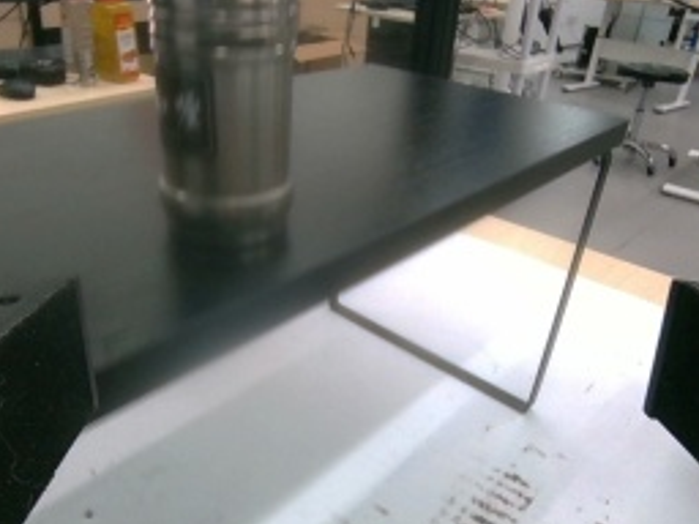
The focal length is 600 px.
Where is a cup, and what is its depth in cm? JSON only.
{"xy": [225, 85], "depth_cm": 15.9}
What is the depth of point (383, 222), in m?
0.212
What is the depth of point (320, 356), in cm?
49.3
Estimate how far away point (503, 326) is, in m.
0.542
